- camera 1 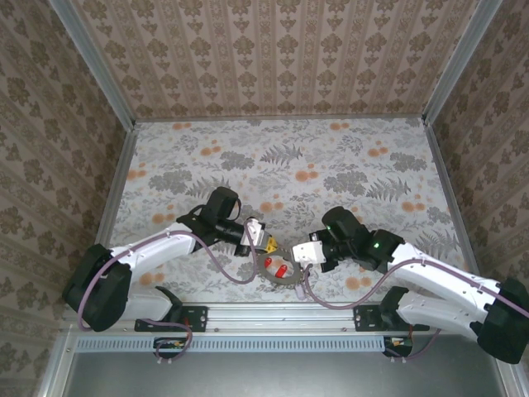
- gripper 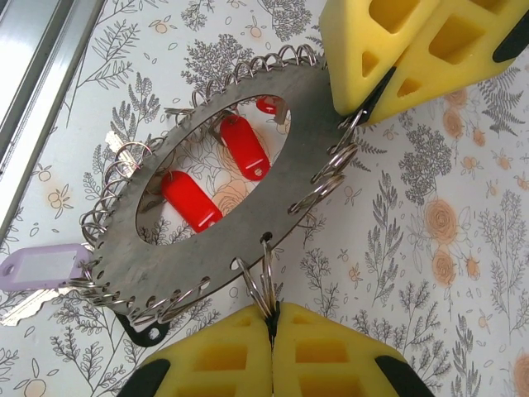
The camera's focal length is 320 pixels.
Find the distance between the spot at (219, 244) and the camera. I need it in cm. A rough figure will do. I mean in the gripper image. 10 centimetres.
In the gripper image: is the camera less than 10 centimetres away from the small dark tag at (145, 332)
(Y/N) N.
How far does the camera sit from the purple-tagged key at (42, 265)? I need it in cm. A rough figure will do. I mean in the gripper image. 16 centimetres.
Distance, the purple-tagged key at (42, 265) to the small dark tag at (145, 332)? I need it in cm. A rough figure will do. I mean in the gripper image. 6 centimetres.
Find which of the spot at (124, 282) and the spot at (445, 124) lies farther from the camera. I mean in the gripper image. The spot at (445, 124).
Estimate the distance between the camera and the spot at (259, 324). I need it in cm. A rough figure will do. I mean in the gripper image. 8 centimetres.
